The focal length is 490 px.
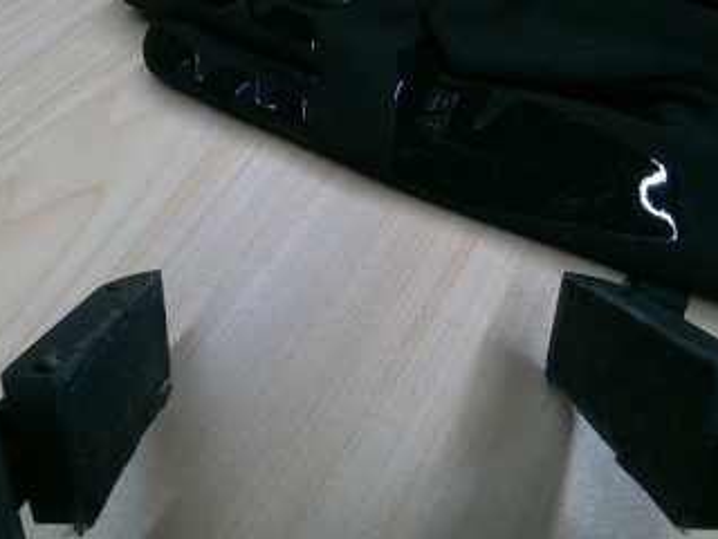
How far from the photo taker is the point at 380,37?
0.444 ft

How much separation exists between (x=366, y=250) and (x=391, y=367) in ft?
0.096

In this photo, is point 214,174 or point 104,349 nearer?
point 104,349

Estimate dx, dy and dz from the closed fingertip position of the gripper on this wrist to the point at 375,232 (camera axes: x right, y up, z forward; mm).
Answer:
(4, 17, 9)

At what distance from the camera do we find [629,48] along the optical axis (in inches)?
5.55

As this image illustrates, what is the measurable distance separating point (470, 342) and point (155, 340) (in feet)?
0.220

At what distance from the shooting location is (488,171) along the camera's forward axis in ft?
0.405

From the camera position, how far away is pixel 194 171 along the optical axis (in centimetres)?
12.7

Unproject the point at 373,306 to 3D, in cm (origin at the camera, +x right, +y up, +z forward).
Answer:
(0.3, -0.9, 11.3)

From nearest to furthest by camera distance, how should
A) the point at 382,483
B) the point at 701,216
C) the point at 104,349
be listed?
the point at 104,349 < the point at 382,483 < the point at 701,216

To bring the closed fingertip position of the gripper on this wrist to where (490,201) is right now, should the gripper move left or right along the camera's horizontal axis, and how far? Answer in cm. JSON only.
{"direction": "right", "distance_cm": 3.2}

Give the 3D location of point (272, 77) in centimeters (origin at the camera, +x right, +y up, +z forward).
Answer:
(-2.4, 5.3, 13.2)

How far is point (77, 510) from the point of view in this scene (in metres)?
0.060

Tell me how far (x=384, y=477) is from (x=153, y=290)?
5.7 centimetres

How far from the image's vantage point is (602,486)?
10.0cm

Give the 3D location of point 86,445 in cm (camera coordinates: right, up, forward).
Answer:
(-3.5, -2.3, 6.0)

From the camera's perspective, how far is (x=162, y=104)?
0.448ft

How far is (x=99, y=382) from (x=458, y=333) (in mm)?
76

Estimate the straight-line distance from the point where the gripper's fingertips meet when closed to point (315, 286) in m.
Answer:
0.011

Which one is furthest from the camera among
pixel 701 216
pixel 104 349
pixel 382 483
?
pixel 701 216

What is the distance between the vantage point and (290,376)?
4.10 inches

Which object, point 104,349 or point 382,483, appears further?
point 382,483

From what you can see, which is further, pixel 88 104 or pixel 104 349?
pixel 88 104

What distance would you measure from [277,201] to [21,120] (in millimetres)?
79

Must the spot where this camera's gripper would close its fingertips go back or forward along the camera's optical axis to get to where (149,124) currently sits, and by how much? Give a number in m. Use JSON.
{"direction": "forward", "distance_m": 0.019}

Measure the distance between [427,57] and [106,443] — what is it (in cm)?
12.0

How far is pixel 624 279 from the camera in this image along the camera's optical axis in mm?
120
